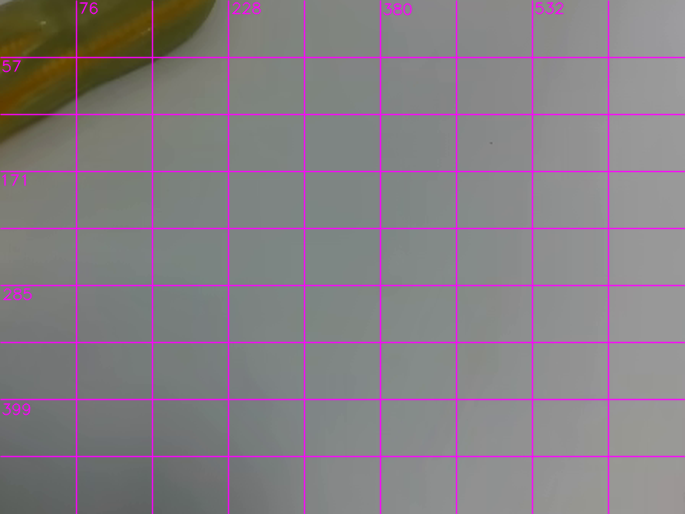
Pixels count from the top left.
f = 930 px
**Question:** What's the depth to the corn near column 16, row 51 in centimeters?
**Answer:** Approximately 38.9 cm.

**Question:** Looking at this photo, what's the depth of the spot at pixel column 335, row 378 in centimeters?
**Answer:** Approximately 37.2 cm.

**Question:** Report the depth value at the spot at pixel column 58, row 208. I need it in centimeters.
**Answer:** Approximately 39.8 cm.

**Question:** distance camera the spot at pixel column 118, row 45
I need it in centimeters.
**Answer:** Approximately 41.2 cm.

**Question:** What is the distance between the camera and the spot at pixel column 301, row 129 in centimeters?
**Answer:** Approximately 42.5 cm.

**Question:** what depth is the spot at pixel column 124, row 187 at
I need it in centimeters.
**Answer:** Approximately 40.5 cm.

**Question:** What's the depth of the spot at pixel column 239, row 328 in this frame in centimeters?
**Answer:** Approximately 37.9 cm.

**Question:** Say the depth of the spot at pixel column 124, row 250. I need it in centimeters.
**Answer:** Approximately 39.1 cm.

